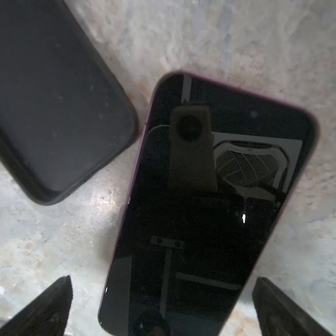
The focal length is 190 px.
In the wrist camera image, what side-to-side and up-down translation aligns the tool tip with the empty black phone case at (22, 96)?

7.0 centimetres to the left / 8.1 centimetres up.

How far is it, along the gripper's heading, from the fingertips to the empty black phone case at (22, 96)?

Around 4.6 centimetres.

